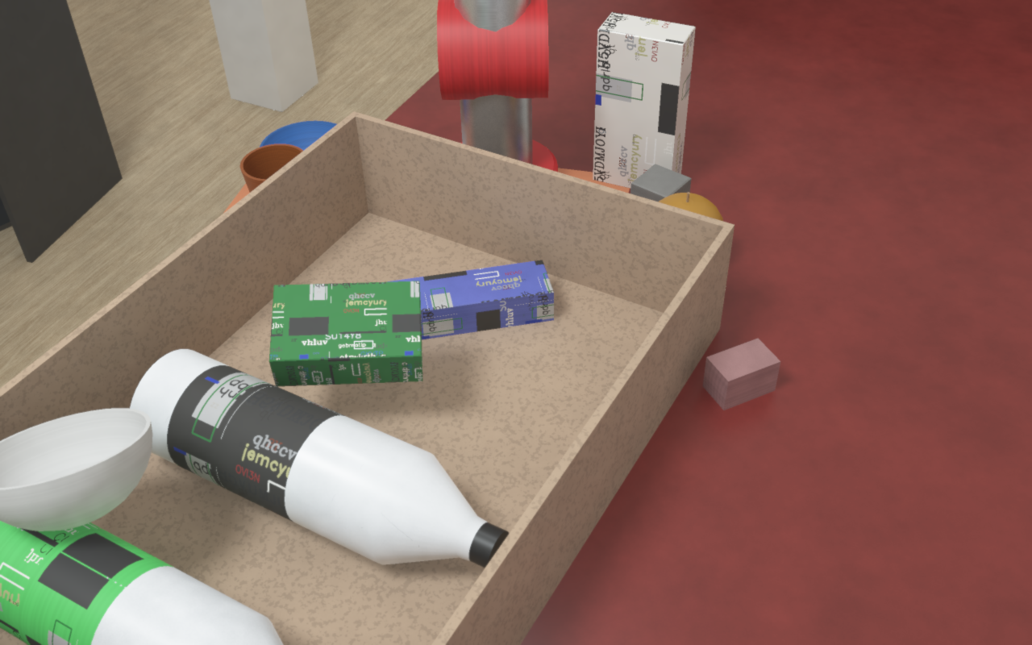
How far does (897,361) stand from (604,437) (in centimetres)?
33.8

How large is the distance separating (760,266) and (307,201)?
448 millimetres

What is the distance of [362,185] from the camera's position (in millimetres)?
1120

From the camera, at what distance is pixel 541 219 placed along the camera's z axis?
1.026 meters

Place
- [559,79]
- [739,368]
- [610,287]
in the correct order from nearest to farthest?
1. [739,368]
2. [610,287]
3. [559,79]

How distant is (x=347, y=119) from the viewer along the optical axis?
3.495 feet

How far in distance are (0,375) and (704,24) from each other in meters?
1.438

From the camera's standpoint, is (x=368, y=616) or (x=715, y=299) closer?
(x=368, y=616)

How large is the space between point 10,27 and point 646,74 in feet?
5.017

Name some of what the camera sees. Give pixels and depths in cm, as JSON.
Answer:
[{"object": "bottle", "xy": [310, 463], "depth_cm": 78.1}, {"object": "box", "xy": [640, 97], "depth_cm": 109.9}]

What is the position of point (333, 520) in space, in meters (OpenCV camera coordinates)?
(-0.130, 0.141, 0.774)

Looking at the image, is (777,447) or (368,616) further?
(777,447)

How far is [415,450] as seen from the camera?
791mm

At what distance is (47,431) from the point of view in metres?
0.780

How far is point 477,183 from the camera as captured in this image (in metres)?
1.040

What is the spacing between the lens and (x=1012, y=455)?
88.5cm

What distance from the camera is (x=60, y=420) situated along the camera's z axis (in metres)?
0.783

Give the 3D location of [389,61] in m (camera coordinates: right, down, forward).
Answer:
(-0.338, -0.700, 2.906)
